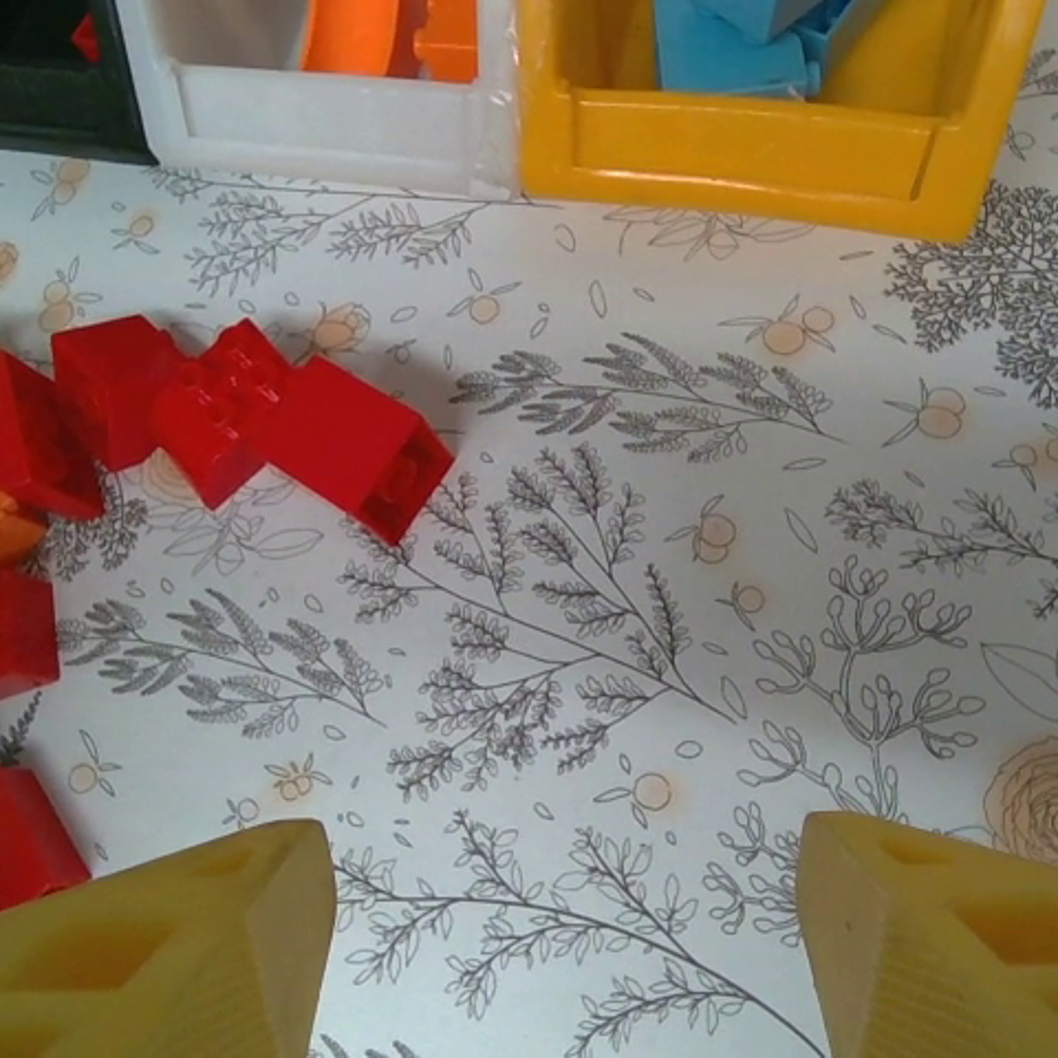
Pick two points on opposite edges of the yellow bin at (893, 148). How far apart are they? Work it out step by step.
Real span ≈ 11.7 cm
Opposite edges: (523, 120), (1006, 120)
Apparent span = 1006 − 523 = 483 px
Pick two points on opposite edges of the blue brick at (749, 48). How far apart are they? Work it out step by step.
Real span ≈ 3.9 cm
Opposite edges: (658, 45), (803, 51)
Apparent span = √((803 − 658)² + (51 − 45)²) = 145 px
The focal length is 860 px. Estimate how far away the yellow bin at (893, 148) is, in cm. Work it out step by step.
Depth = focal length × real span / apparent span = 860 × 11.7 / 483 = 20.8 cm
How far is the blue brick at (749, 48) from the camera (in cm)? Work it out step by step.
Depth = focal length × real span / apparent span = 860 × 3.9 / 145 = 23.1 cm
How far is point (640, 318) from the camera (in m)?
0.254
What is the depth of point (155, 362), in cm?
25.6
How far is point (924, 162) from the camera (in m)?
0.209
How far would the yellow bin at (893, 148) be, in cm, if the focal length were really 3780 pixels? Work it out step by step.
Depth = focal length × real span / apparent span = 3780 × 11.7 / 483 = 91.6 cm
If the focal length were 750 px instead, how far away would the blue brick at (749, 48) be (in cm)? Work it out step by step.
Depth = focal length × real span / apparent span = 750 × 3.9 / 145 = 20.2 cm
